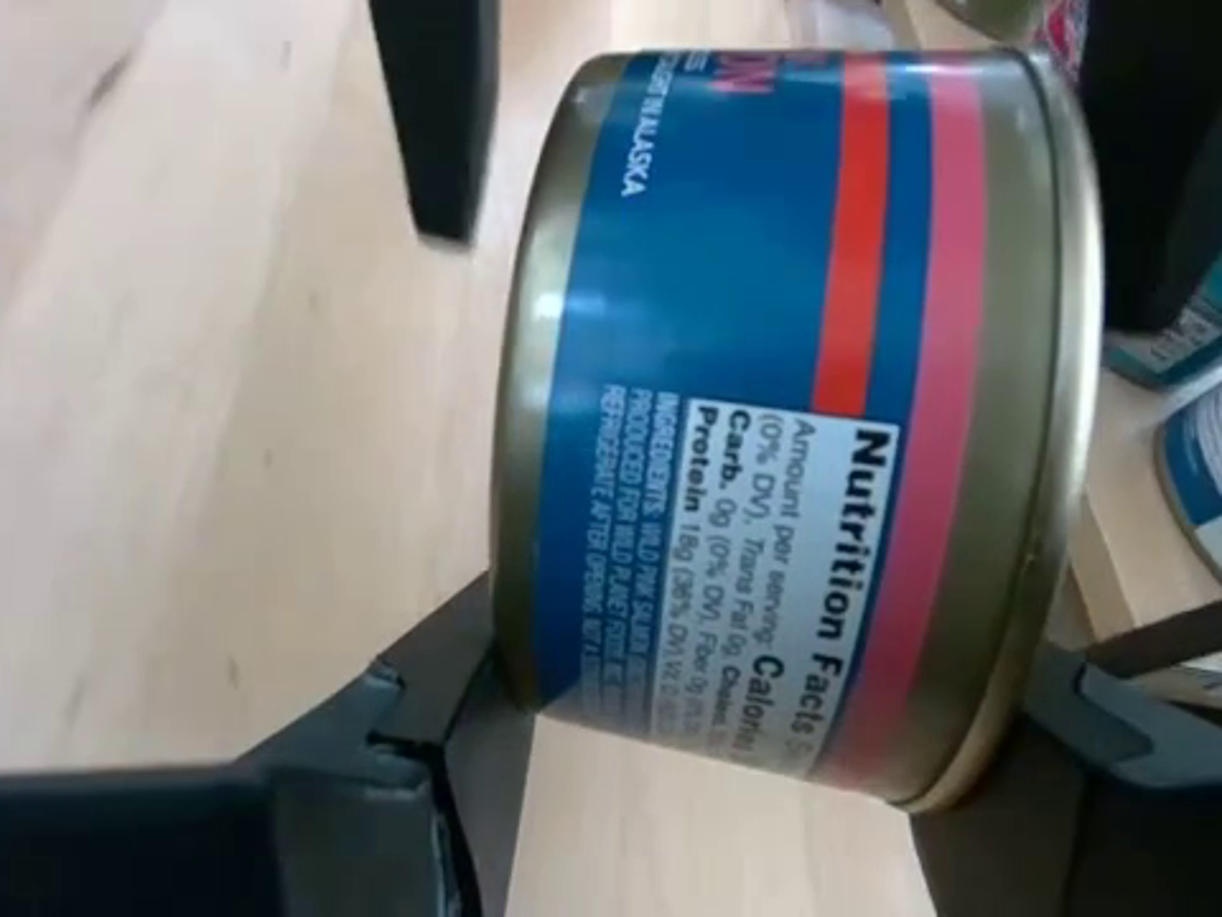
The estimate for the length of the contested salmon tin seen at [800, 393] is 7 centimeters.
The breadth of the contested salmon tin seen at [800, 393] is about 5 centimeters.
